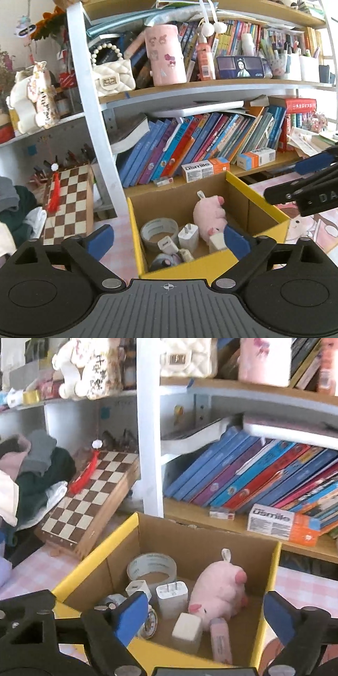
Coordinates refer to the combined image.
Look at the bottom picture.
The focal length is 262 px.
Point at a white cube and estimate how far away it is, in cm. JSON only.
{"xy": [186, 630], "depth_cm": 31.0}
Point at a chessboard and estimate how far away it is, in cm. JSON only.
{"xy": [90, 496], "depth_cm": 52.0}
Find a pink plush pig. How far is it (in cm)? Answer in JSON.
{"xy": [220, 586], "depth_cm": 36.0}
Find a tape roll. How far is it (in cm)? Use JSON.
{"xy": [151, 568], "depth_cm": 45.6}
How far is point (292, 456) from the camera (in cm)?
47.7
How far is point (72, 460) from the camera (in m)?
0.656
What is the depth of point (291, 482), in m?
0.504
